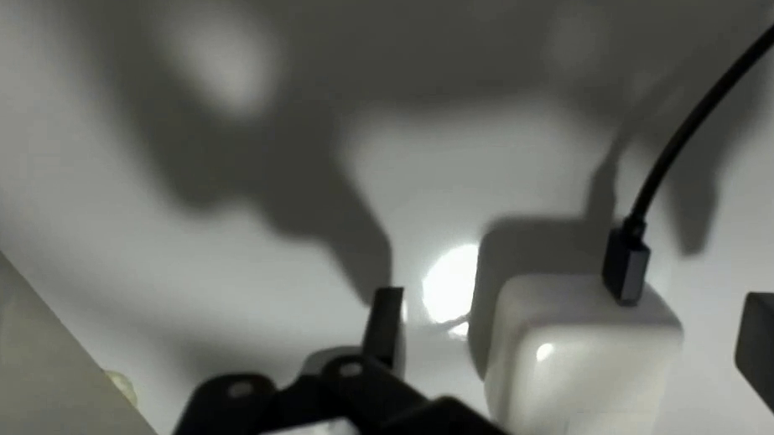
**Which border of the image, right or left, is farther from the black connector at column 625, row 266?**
left

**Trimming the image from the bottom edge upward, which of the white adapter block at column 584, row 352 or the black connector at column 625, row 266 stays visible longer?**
the black connector

